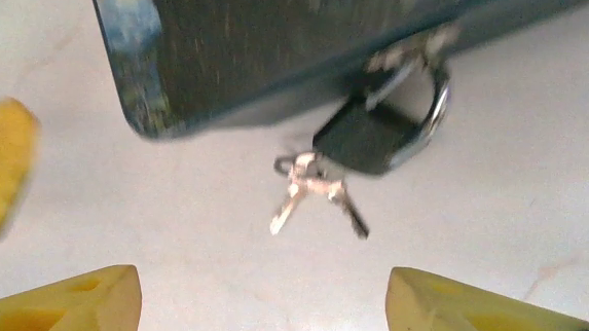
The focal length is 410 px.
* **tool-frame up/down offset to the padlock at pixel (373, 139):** up 8 millimeters
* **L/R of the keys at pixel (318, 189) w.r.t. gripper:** right
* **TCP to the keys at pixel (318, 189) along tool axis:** 82 millimeters
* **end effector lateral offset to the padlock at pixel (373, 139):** right 40 millimeters
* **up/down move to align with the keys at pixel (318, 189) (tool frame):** down 27 millimeters
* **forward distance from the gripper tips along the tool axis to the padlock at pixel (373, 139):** 62 millimeters
